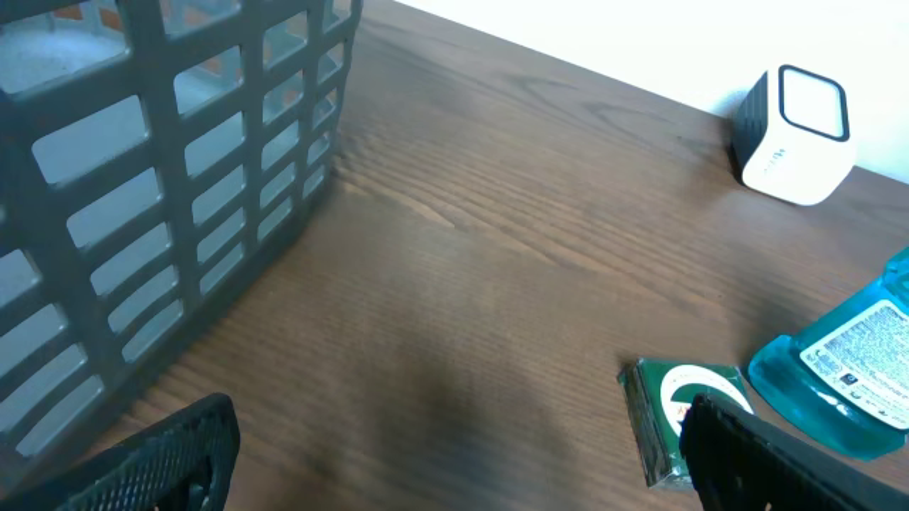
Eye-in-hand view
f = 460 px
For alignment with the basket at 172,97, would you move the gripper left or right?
left
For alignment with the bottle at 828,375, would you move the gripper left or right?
right
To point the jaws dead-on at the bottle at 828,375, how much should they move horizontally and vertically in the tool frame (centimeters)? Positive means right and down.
20.5, 9.7
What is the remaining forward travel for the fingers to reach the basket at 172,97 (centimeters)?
5.4
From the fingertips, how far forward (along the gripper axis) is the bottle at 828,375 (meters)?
0.127
